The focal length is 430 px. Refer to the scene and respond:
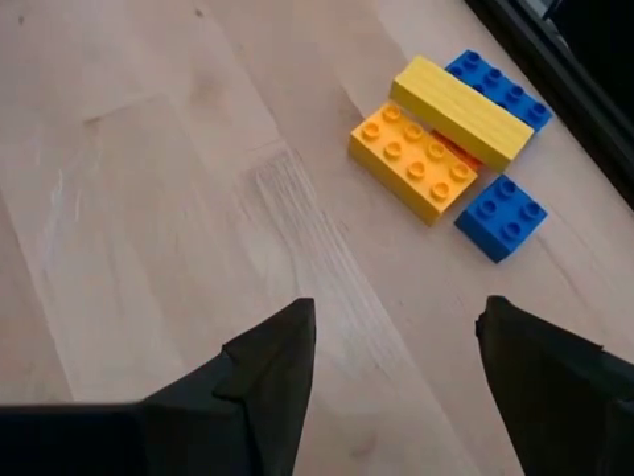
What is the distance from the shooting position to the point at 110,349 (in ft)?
0.660

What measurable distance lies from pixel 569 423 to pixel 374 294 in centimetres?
14.9

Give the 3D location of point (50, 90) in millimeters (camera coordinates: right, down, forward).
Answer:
(-147, -82, 252)

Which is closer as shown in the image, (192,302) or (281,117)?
(192,302)

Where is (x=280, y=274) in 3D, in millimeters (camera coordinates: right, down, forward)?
(-17, 18, 215)

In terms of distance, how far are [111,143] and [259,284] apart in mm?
113

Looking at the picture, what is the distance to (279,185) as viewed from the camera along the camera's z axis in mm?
233

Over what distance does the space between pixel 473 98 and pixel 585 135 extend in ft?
0.292

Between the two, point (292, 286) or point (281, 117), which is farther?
point (281, 117)

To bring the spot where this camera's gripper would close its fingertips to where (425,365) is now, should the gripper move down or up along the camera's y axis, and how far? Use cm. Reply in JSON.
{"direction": "down", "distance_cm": 4.1}

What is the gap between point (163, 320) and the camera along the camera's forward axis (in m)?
0.206

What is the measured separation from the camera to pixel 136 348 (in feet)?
0.661

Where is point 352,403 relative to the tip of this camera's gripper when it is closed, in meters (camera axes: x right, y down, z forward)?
(-0.004, 0.056, 0.086)

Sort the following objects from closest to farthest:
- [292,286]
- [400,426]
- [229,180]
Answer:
[400,426] < [292,286] < [229,180]

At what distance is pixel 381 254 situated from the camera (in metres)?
0.220

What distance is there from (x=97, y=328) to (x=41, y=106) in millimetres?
131

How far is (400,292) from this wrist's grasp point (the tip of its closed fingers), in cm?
10.8

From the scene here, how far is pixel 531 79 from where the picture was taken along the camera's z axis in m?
0.263

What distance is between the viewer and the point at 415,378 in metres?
0.198

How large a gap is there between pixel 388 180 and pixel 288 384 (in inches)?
6.42

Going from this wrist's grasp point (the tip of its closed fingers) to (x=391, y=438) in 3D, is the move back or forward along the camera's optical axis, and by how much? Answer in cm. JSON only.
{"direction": "forward", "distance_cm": 8.1}

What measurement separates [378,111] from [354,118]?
24 millimetres

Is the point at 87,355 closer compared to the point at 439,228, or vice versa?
the point at 87,355

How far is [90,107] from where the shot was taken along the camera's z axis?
0.248 metres

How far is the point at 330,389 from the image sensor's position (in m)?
0.196

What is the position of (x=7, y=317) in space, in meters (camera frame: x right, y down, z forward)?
(-0.139, 0.036, 0.206)

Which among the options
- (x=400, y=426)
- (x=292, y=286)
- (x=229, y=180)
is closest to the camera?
(x=400, y=426)
